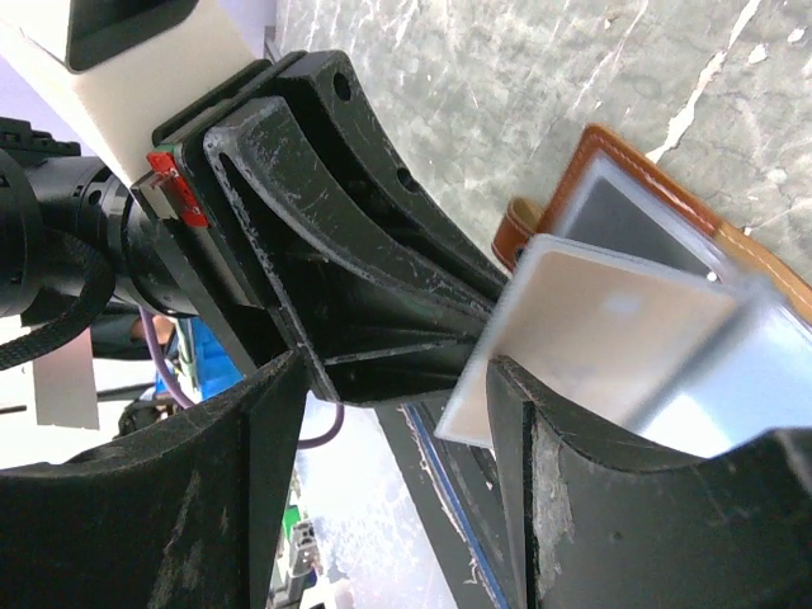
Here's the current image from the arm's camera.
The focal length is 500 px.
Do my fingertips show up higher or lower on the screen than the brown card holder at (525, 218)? lower
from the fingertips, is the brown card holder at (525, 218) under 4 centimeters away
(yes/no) no
